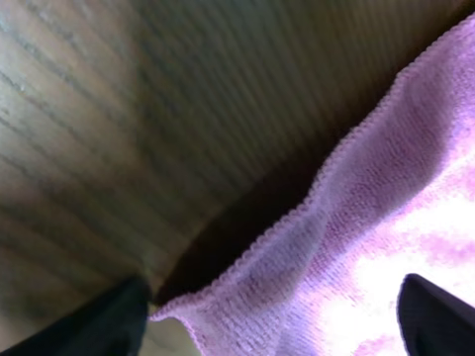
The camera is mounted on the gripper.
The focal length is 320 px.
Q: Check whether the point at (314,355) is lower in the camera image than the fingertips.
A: yes
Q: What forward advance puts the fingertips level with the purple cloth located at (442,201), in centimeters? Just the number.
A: 6.1
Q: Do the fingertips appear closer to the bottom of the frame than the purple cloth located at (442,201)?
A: yes
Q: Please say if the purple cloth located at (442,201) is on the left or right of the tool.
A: right
